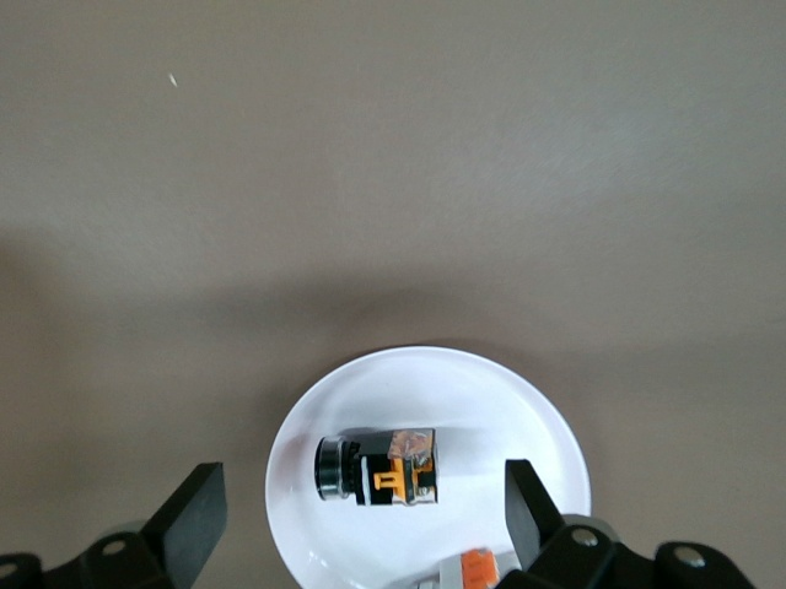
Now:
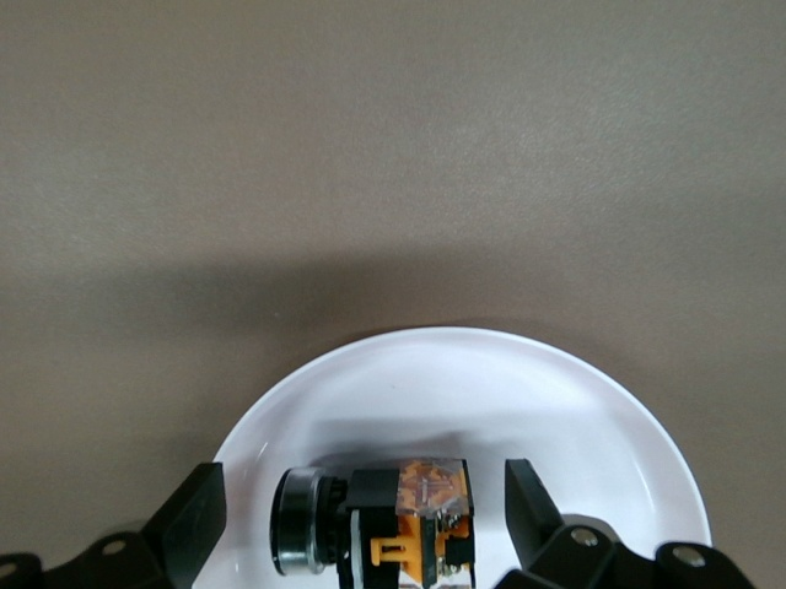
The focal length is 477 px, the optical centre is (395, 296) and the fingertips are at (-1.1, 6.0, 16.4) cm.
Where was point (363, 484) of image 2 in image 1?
[369, 443]
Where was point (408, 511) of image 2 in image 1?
[395, 456]
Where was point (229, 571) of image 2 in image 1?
[289, 505]
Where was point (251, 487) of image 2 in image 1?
[300, 451]
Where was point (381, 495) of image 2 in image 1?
[379, 448]
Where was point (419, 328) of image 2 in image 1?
[402, 346]
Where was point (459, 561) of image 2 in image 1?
[427, 486]
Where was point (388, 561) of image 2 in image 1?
[385, 487]
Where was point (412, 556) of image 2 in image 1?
[399, 483]
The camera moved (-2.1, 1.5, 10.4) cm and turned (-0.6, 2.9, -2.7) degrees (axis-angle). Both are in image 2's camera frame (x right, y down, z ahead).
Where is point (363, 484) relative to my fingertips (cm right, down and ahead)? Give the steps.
Match in image 1: (369, 443)
Lens distortion: small
Without the rotation = (369, 443) rotated by (0.6, -2.9, 2.7) degrees = (338, 436)
Disparity in y = 436 - 484 = -48 px
Pixels from centre = 436 - 296 = 140 px
Depth = (focal length * move down - pixels from centre * move ahead) / disparity = (477 * 1.5 - 140 * 10.4) / (-48) = (715.5 - 1456) / (-48) = -740.5 / (-48) = 15.4 cm
Right of the camera = (x - centre x) * depth / focal length = (363 - 395) * 15.4 / 477 = -1.0 cm
Down from the camera = (y - centre y) * depth / focal length = (484 - 296) * 15.4 / 477 = 6.1 cm
Offset = (right, down, depth) - fingertips = (-1.0, 6.1, 15.4) - (-1.1, 6.0, 16.4) = (0.1, 0.1, -1.0) cm
Would the fingertips close on that exact spot? yes
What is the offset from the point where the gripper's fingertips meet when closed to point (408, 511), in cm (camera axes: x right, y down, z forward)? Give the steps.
Match in image 1: (395, 456)
Lens distortion: small
Without the rotation = (395, 456) rotated by (0.6, -2.9, 2.7) degrees = (363, 450)
Disparity in y = 450 - 511 = -61 px
Pixels from centre = 450 - 296 = 154 px
Depth = (focal length * move down - pixels from centre * move ahead) / disparity = (477 * 1.5 - 154 * 10.4) / (-61) = (715.5 - 1601.6) / (-61) = -886.1 / (-61) = 14.5 cm
Right of the camera = (x - centre x) * depth / focal length = (408 - 395) * 14.5 / 477 = 0.4 cm
Down from the camera = (y - centre y) * depth / focal length = (511 - 296) * 14.5 / 477 = 6.5 cm
Offset = (right, down, depth) - fingertips = (0.4, 6.5, 14.5) - (-1.1, 6.0, 16.4) = (1.5, 0.5, -1.9) cm
Would the fingertips close on that exact spot? yes
